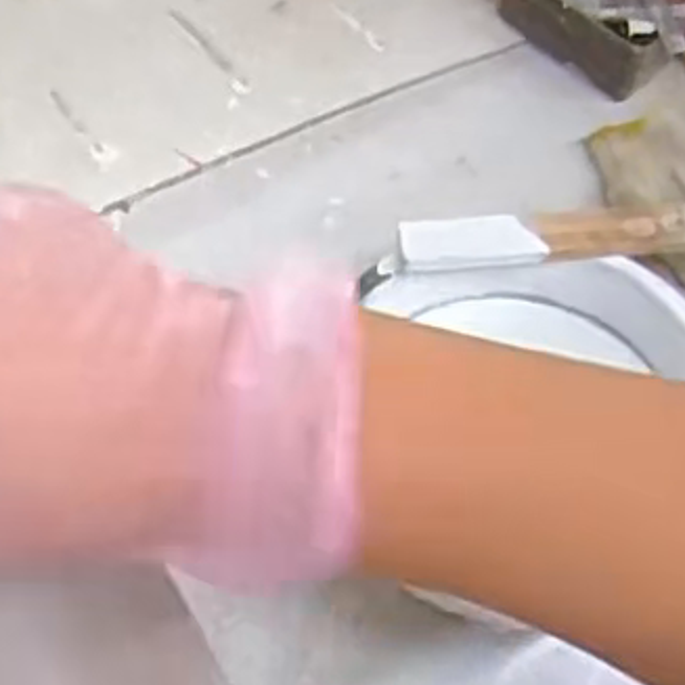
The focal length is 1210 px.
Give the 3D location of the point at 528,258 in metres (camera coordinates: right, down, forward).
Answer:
(0.103, -0.047, 0.665)

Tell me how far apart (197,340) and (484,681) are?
0.404 metres

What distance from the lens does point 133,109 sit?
82.6 centimetres

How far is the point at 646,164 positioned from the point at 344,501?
60.0 cm

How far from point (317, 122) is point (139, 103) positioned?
0.124m

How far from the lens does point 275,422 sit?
0.249 meters

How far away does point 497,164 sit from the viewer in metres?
0.817

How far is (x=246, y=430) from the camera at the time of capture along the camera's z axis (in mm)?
249

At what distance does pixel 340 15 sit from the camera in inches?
35.31

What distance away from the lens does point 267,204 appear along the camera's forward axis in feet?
2.608

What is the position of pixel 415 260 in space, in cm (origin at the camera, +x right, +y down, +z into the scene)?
(4.0, -4.5, 65.5)

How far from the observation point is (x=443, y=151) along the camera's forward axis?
82.8 centimetres

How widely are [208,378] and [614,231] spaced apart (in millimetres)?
461

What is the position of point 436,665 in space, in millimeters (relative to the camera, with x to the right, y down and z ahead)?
(47, 157, 619)

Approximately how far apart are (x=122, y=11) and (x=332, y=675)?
0.508 metres

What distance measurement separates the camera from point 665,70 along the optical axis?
877 mm

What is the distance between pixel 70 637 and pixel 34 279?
0.100 metres

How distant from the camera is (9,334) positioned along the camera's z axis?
9.26 inches
